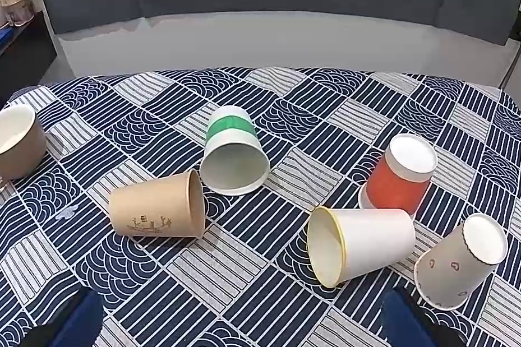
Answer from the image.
Query: Which side of the green-banded cup at (233,154), left or right from the camera's view, is nearer to the white heart-print cup at (460,260) for a hand to reach in?
Result: right
Query: Panning a tight window horizontally from the kraft brown cup at (157,207) toward the white heart-print cup at (460,260): is that a pan to the right or left?
Result: right
Query: Which side edge, left or right, would the kraft brown cup at (157,207) leave the frame through if it took the shortest horizontal path out?
Result: left
Query: Pushing the orange cup at (401,176) over toward the green-banded cup at (233,154): right or left, camera view?
Result: left
Query: If the camera turned toward the orange cup at (401,176) and badly overshot, from which edge of the view would the orange cup at (401,176) leave, right or left?
Result: left
